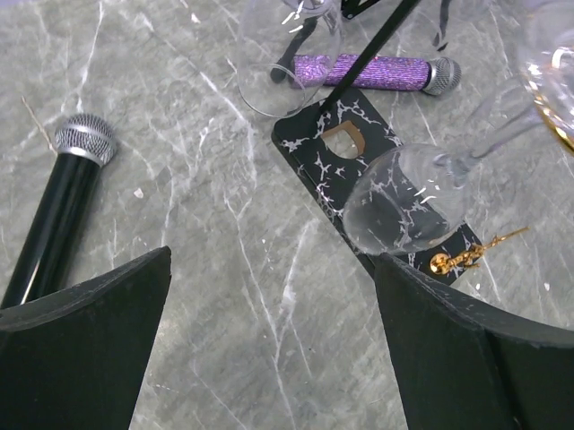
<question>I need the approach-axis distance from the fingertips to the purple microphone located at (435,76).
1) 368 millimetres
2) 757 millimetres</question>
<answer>1)</answer>
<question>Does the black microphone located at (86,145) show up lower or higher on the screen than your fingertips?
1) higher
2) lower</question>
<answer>1)</answer>
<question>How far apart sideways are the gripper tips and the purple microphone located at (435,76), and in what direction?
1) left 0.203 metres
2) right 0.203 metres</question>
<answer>2)</answer>
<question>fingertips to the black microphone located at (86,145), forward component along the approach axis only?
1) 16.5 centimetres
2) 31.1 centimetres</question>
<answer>1)</answer>
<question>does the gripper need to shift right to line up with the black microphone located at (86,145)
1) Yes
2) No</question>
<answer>2)</answer>
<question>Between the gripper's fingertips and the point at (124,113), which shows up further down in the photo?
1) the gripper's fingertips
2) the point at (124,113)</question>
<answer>1)</answer>
